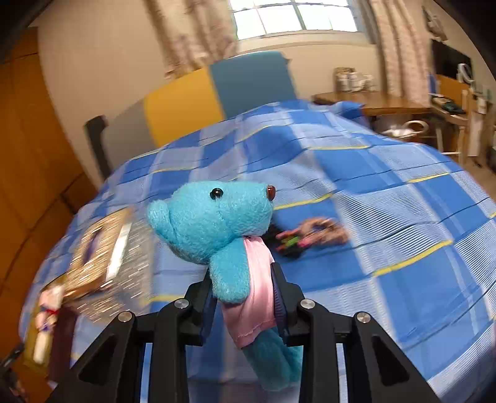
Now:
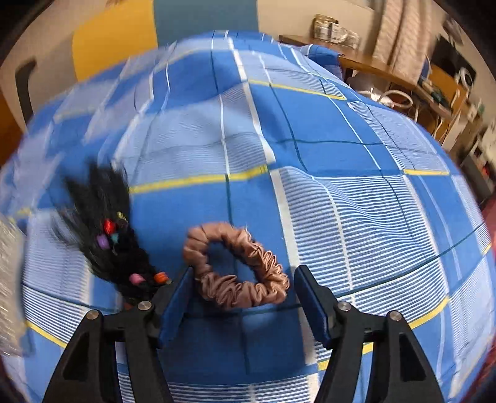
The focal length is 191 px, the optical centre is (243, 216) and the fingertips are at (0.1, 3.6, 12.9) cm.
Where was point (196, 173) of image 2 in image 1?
[293, 201]
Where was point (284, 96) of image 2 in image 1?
[330, 154]
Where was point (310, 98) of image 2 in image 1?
[345, 152]
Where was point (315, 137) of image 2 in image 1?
[352, 175]
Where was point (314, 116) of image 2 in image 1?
[349, 164]
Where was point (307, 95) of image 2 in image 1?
[343, 150]
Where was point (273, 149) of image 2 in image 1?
[332, 185]
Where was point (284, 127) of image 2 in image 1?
[335, 173]
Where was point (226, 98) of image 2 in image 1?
[297, 161]
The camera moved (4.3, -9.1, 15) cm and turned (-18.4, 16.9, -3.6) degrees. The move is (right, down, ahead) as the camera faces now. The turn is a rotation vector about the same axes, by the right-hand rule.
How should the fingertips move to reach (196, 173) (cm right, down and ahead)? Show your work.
Match in image 1: (293, 201)
Lens distortion: too large to triangulate
Depth by eye ≈ 17.0 cm
Right of the camera ≈ -4.4 cm
Down from the camera ≈ -4.1 cm
Offset = (right, down, depth) - fingertips = (-4.4, -4.1, 17.0) - (0.1, 3.6, 12.9) = (-4.5, -7.7, 4.1) cm
If I closed now, would that point be between the fingertips? no
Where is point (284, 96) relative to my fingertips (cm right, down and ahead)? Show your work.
Match in image 1: (330, 154)
Lens distortion: too large to triangulate
Depth by eye ≈ 21.4 cm
Right of the camera ≈ 5.4 cm
Down from the camera ≈ -16.1 cm
Offset = (right, down, depth) - fingertips = (5.4, -16.1, 21.4) - (0.1, 3.6, 12.9) = (5.3, -19.7, 8.5) cm
If I closed now, would that point be between the fingertips? no
